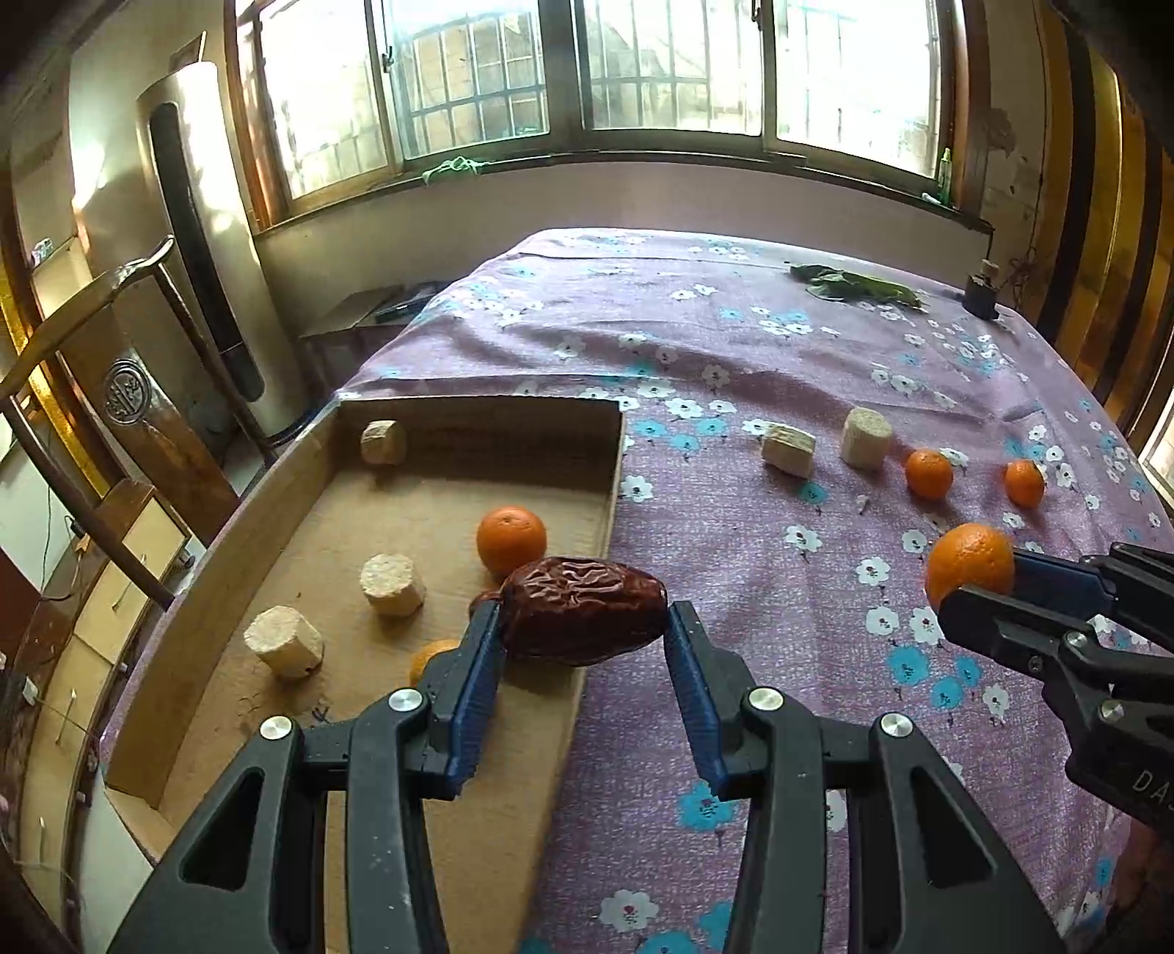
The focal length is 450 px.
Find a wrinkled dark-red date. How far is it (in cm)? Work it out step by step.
Pixel: (584, 611)
Opposite edges: (501, 608), (666, 616)
Size in pixels = √((666 − 501)² + (616 − 608)²) = 165 px
Physical size ≈ 4.1 cm
Depth = focal length × physical size / size in pixels = 450 × 4.1 / 165 = 11.2 cm
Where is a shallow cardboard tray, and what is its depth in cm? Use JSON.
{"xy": [538, 722], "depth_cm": 16.5}
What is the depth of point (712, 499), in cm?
25.0
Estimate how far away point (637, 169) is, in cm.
104.4
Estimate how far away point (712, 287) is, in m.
0.47
